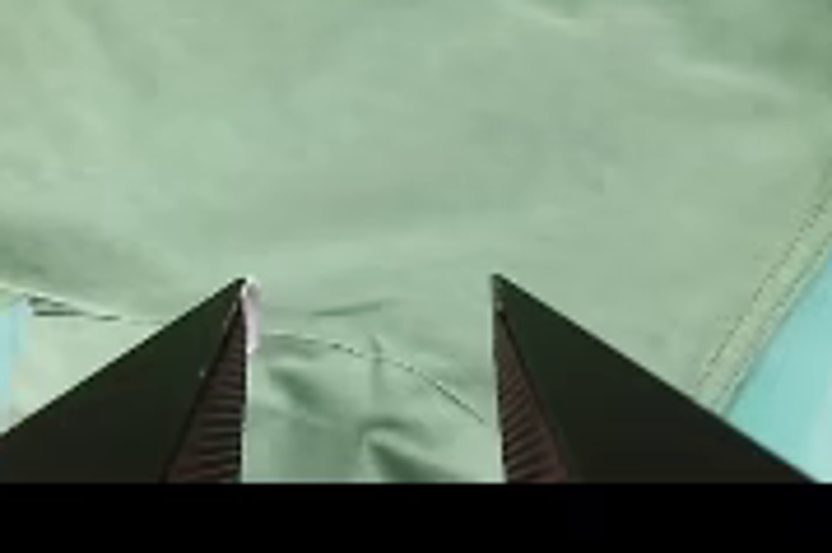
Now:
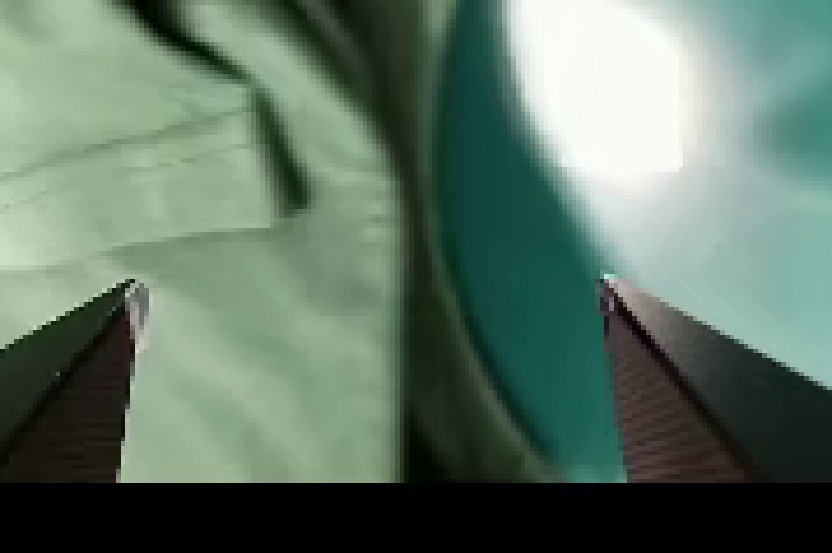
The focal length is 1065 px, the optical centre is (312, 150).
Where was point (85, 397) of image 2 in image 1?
on the gripper
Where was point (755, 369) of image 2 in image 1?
on the gripper
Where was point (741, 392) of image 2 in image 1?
on the gripper
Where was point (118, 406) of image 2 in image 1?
on the gripper
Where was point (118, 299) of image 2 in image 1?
on the gripper
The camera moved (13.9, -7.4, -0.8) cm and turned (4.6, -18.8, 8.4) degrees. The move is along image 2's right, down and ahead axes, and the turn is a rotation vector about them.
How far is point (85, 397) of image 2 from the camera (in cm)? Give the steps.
Match in image 1: it moves with the camera, so can't triangulate
Depth: about 14.3 cm
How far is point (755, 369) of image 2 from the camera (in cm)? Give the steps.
Match in image 1: it moves with the camera, so can't triangulate
Depth: about 12.8 cm
